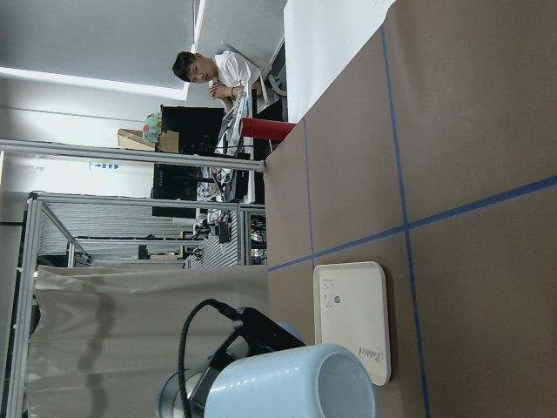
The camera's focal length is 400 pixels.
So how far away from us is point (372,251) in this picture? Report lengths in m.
Point (372,251) sits about 0.779 m away.

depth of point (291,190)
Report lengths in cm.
Roughly 121.6 cm from the viewpoint.

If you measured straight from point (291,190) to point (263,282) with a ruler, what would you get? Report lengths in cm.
About 85.1 cm apart.

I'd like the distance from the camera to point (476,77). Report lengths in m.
0.547 m, roughly.

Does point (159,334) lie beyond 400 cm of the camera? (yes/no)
no

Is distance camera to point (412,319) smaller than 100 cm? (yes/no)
yes

